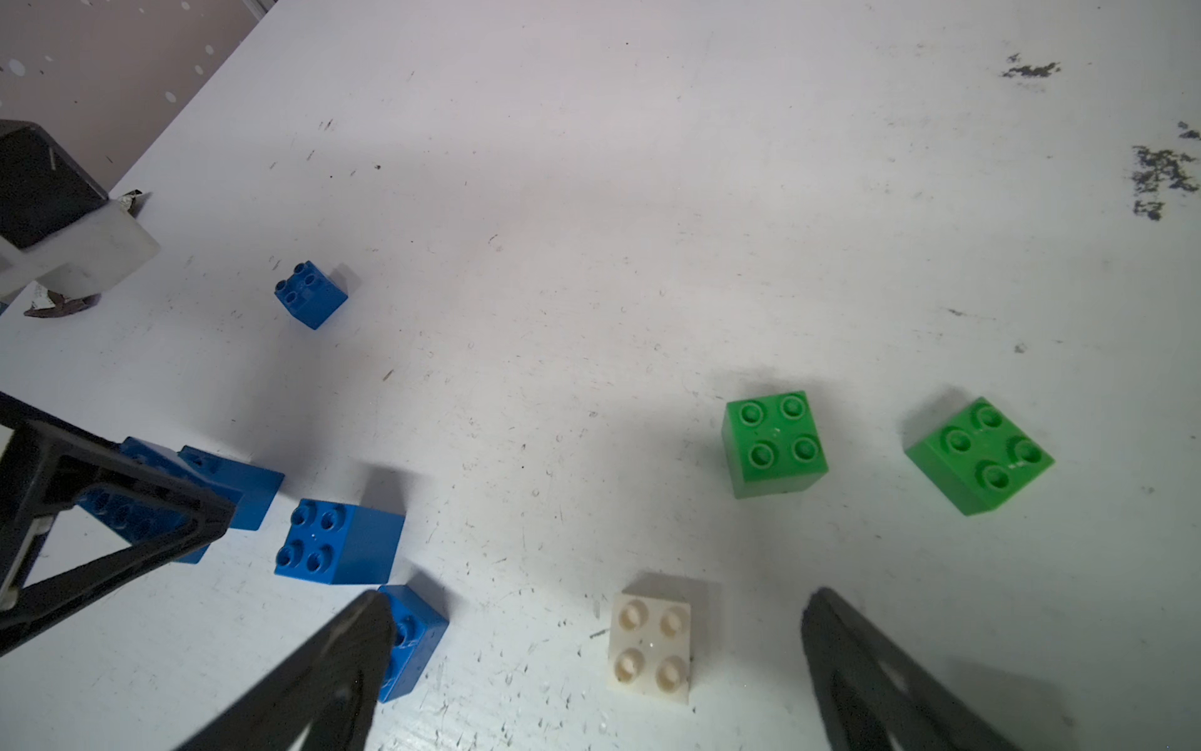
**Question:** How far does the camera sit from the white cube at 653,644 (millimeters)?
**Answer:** 164 mm

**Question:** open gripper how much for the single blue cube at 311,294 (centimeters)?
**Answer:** 3.7 cm

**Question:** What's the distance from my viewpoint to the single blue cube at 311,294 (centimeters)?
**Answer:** 28.4 cm

